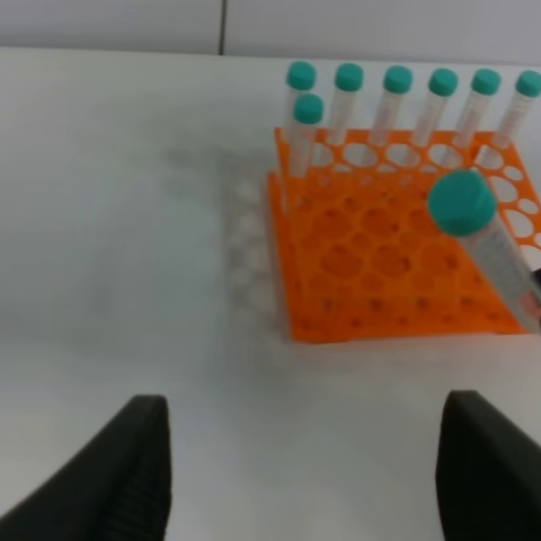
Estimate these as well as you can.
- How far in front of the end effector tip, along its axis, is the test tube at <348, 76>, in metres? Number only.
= 0.407
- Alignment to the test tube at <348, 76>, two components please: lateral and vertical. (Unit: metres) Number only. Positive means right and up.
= (0.043, 0.013)
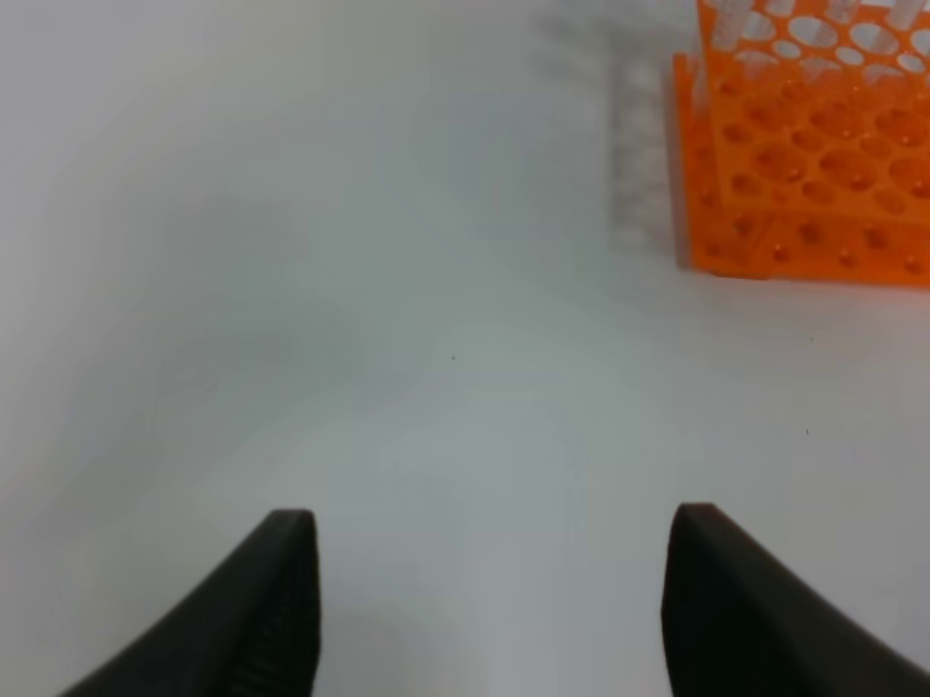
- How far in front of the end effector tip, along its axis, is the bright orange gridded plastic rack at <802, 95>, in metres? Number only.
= 0.391
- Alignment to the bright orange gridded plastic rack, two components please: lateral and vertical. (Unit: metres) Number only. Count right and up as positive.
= (0.177, 0.016)
